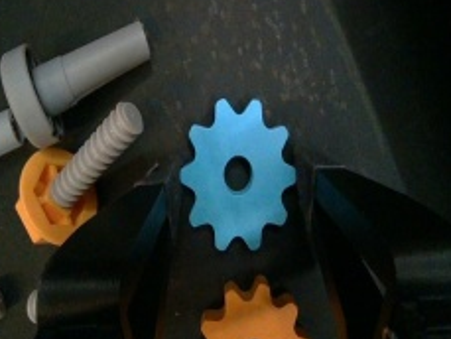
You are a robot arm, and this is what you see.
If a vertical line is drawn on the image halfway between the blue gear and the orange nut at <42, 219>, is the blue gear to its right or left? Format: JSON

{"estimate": "right"}

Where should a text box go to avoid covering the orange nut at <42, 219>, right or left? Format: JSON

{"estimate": "right"}

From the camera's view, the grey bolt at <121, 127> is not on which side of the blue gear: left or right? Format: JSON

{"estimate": "right"}

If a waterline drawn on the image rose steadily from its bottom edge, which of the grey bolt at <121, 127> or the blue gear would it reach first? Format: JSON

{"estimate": "the blue gear"}

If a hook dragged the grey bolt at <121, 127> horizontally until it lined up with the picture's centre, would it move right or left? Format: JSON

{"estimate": "right"}

